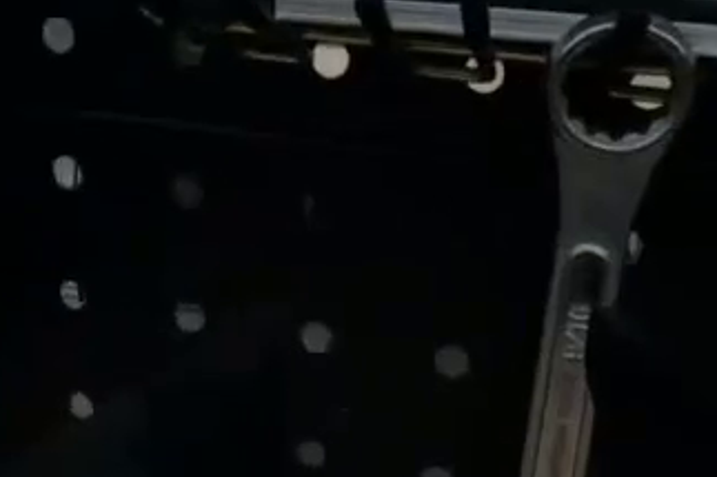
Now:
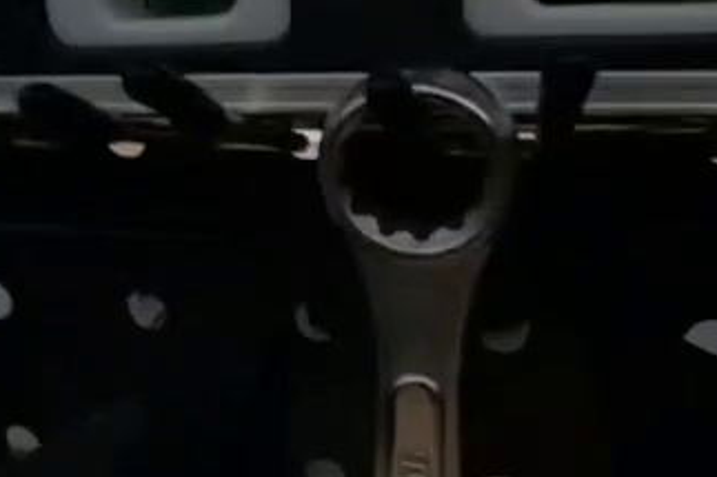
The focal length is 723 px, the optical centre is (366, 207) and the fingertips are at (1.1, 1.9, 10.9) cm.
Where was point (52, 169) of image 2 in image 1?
[262, 83]
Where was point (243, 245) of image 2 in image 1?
[414, 162]
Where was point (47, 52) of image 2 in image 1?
out of view
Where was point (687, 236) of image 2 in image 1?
out of view
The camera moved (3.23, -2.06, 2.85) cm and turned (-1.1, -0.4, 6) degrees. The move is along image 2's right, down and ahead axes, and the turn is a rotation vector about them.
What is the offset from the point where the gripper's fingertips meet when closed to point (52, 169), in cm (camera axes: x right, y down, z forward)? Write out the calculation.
Same point in image 1: (262, 83)
Lens distortion: small
Without the rotation = (262, 83) rotated by (1.1, 0.4, -6) degrees = (254, 80)
Disparity in x = 254 - 52 = 202 px
Pixels from centre = 254 - 366 = -112 px
Depth = (focal length × move right - pixels from centre × move ahead) / disparity = (723 × 3.23 - (-112) × 2.85) / 202 = (2335.29 - (-319.2)) / 202 = 2654.49 / 202 = 13.1 cm
Right of the camera = (x - centre x) × depth / focal length = (52 - 366) × 13.1 / 723 = -5.7 cm
Down from the camera = (y - centre y) × depth / focal length = (169 - 207) × 13.1 / 723 = -0.7 cm
From the fingertips = (right, down, depth) - fingertips = (-5.7, -0.7, 13.1) - (1.1, 1.9, 10.9) = (-6.8, -2.6, 2.2) cm
Between the fingers? no
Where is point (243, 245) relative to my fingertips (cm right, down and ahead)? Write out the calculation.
Same point in image 1: (414, 162)
Lens distortion: small
Without the rotation = (414, 162) rotated by (1.1, 0.4, -6) degrees = (413, 143)
Disparity in x = 413 - 243 = 170 px
Pixels from centre = 413 - 366 = 47 px
Depth = (focal length × move right - pixels from centre × move ahead) / disparity = (723 × 3.23 - 47 × 2.85) / 170 = (2335.29 - 133.95) / 170 = 2201.34 / 170 = 12.9 cm
Right of the camera = (x - centre x) × depth / focal length = (243 - 366) × 12.9 / 723 = -2.2 cm
Down from the camera = (y - centre y) × depth / focal length = (245 - 207) × 12.9 / 723 = 0.7 cm
From the fingertips = (right, down, depth) - fingertips = (-2.2, 0.7, 12.9) - (1.1, 1.9, 10.9) = (-3.3, -1.2, 2.0) cm
Between the fingers? no
